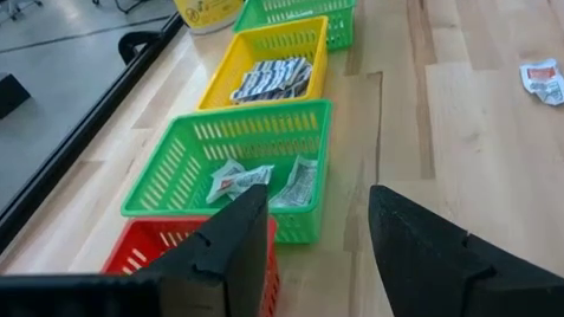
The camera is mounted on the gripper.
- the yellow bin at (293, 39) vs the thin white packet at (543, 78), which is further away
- the yellow bin
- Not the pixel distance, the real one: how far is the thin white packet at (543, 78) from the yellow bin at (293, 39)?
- 0.26m
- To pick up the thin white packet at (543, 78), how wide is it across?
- 0.03m
